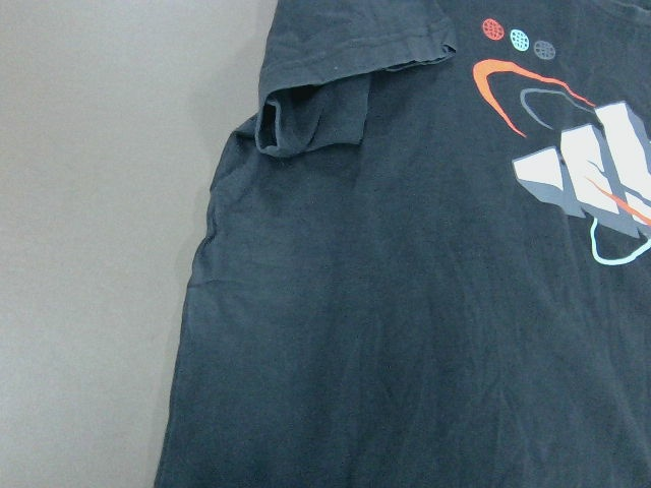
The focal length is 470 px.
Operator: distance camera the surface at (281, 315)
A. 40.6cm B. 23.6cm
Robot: B
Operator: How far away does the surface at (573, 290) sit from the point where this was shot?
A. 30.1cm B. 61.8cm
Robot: A
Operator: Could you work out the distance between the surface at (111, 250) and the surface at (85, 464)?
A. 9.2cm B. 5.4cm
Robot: A
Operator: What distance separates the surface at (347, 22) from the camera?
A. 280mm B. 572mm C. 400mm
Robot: A
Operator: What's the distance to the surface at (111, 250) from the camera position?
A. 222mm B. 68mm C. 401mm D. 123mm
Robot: A
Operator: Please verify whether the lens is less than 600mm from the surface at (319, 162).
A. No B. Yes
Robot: B
